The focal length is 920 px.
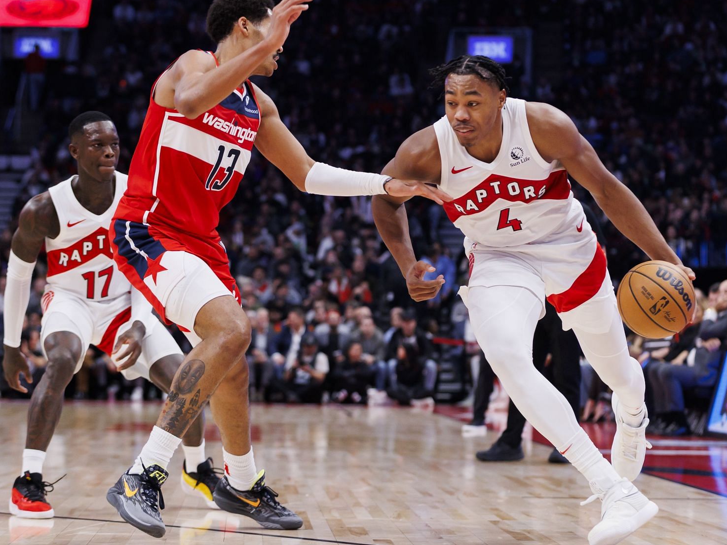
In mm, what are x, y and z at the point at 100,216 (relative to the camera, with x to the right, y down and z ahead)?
(-1423, -302, 4978)

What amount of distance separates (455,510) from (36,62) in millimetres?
20832

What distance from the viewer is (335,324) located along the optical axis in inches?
558

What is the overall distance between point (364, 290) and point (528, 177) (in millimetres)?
11120

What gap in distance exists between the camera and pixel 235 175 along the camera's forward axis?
4032 millimetres

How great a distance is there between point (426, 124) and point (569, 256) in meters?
17.3

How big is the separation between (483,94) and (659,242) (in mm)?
1052

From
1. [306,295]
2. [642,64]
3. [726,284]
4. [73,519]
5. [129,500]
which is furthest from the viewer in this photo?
[642,64]

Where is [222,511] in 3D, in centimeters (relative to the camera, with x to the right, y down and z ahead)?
(-71, 121, 467)

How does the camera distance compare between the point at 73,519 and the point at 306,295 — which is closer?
the point at 73,519

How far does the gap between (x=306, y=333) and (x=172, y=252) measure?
33.8 ft

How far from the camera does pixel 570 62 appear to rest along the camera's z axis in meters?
22.8

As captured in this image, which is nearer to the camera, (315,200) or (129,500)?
(129,500)

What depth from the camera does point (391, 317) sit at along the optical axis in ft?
47.7

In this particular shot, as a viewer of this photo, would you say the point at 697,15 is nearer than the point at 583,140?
No

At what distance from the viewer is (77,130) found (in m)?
4.87

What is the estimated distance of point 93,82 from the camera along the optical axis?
22201 mm

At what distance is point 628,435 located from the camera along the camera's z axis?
14.5ft

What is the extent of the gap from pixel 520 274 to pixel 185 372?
1.54m

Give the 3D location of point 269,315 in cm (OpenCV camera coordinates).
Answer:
(-150, 68, 1461)

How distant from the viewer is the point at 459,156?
4.08 m

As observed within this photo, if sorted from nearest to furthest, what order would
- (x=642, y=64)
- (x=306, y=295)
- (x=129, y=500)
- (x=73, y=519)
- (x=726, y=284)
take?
(x=129, y=500)
(x=73, y=519)
(x=726, y=284)
(x=306, y=295)
(x=642, y=64)

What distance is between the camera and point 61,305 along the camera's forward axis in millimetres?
4962
